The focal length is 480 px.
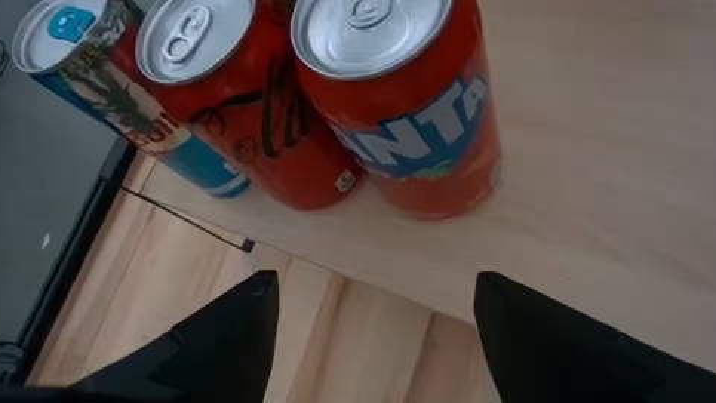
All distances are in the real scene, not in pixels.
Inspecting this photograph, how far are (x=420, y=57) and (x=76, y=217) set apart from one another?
0.50m

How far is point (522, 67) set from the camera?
26.2 cm

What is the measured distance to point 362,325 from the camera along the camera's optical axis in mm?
385

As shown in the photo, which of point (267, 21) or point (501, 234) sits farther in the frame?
point (501, 234)

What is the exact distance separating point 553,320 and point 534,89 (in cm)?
20.1

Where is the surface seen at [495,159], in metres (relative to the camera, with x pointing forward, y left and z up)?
(0.223, -0.063, 0.019)

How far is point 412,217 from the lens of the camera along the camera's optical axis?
0.24 metres

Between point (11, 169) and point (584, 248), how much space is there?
209.7 cm

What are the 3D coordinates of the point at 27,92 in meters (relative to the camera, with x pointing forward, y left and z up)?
(1.898, 1.352, 0.446)

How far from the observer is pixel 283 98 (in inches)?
7.34

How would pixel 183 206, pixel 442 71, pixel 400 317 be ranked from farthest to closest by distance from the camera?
pixel 400 317 → pixel 183 206 → pixel 442 71

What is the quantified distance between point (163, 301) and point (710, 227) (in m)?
0.43

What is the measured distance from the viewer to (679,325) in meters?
0.20

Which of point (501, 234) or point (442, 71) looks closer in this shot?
point (442, 71)

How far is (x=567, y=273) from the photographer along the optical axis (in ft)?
0.71

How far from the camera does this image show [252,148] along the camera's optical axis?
20.0cm

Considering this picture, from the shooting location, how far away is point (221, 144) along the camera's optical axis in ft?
0.65

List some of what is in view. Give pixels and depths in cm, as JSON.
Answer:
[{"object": "slim blue can", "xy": [111, 74], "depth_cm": 19.3}, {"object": "red can", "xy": [245, 91], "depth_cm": 17.5}, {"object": "orange Fanta can", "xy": [399, 91], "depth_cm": 14.8}]
